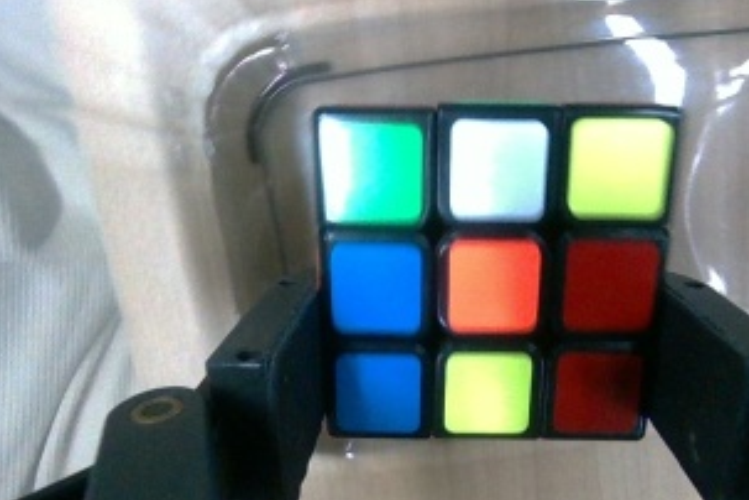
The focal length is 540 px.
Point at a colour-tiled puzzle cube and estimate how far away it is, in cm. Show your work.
Location: (493, 201)
Opposite edges: (322, 271), (661, 271)
Span in pixels = 661 - 322 = 339 px
True span ≈ 5.6 cm
Depth = focal length × true span / span in pixels = 540 × 5.6 / 339 = 8.9 cm
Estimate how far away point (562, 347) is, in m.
0.091
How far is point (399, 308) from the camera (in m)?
0.090
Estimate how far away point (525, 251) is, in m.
0.086
